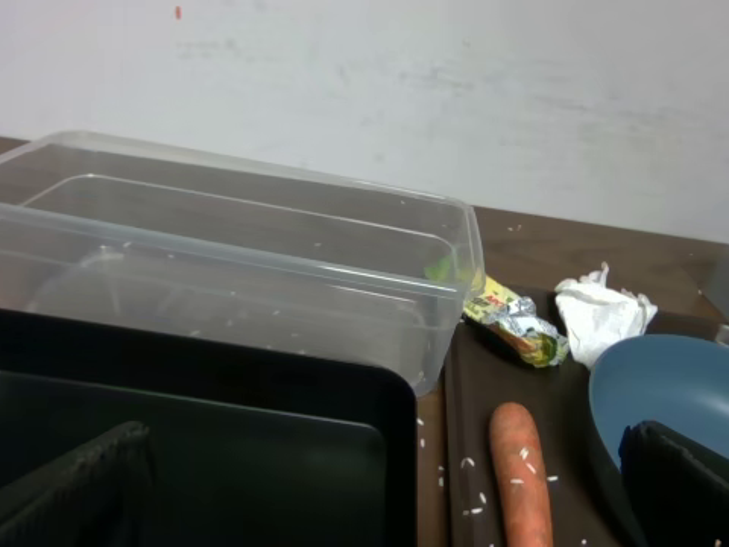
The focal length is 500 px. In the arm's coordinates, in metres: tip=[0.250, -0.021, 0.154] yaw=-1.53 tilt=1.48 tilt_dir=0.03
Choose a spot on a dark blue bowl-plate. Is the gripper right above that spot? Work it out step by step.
Dark blue bowl-plate: pixel (684, 382)
Where the gripper would land: below the picture
Error right in the picture ≈ 0.237 m
Error up in the picture ≈ 0.196 m
Picture right, in the arm's axes = (cos(yaw), sin(yaw)) = (cos(-1.53), sin(-1.53)) = (0.041, -0.999)
Picture up, in the arm's axes = (-sin(yaw), cos(yaw)) = (0.999, 0.041)
Move = error right × picture right + error up × picture up = 0.237 × (0.041, -0.999) + 0.196 × (0.999, 0.041) = (0.206, -0.229) m
New position = tip + move = (0.250, -0.021) + (0.206, -0.229) = (0.456, -0.250) m
Distance to move = √(0.206² + (-0.229)²) = 0.308 m
Lined up (within 0.02 m)? 0.308 ≥ 0.02, so no
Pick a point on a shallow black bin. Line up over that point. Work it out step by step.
Shallow black bin: pixel (283, 430)
Where the gripper would land: below the picture
Error right in the picture ≈ -0.036 m
Error up in the picture ≈ 0.134 m
Picture right, in the arm's axes = (cos(yaw), sin(yaw)) = (cos(-1.53), sin(-1.53)) = (0.041, -0.999)
Picture up, in the arm's axes = (-sin(yaw), cos(yaw)) = (0.999, 0.041)
Move = error right × picture right + error up × picture up = -0.036 × (0.041, -0.999) + 0.134 × (0.999, 0.041) = (0.132, 0.041) m
New position = tip + move = (0.250, -0.021) + (0.132, 0.041) = (0.382, 0.020) m
Distance to move = √(0.132² + 0.041²) = 0.138 m
Lined up before the move (within 0.02 m)? 0.138 ≥ 0.02, so no
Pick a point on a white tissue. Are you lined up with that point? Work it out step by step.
White tissue: pixel (606, 316)
Where the gripper would land: below the picture
Error right in the picture ≈ 0.203 m
Error up in the picture ≈ 0.264 m
Picture right, in the arm's axes = (cos(yaw), sin(yaw)) = (cos(-1.53), sin(-1.53)) = (0.041, -0.999)
Picture up, in the arm's axes = (-sin(yaw), cos(yaw)) = (0.999, 0.041)
Move = error right × picture right + error up × picture up = 0.203 × (0.041, -0.999) + 0.264 × (0.999, 0.041) = (0.272, -0.192) m
New position = tip + move = (0.250, -0.021) + (0.272, -0.192) = (0.522, -0.213) m
Distance to move = √(0.272² + (-0.192)²) = 0.333 m
Lined up (within 0.02 m)? 0.333 ≥ 0.02, so no
